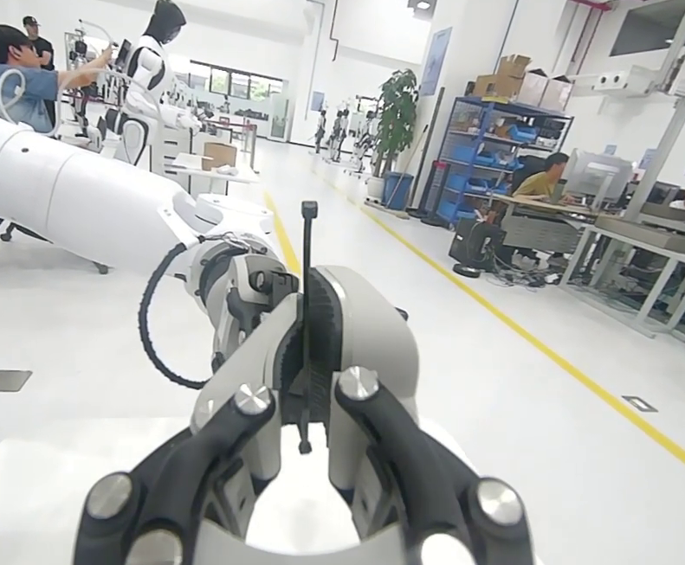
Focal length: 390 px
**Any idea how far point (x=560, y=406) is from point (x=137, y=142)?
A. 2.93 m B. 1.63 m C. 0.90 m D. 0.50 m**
A

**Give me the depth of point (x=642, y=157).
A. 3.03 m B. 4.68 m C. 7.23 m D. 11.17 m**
B

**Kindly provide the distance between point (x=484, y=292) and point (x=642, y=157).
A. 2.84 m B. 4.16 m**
A

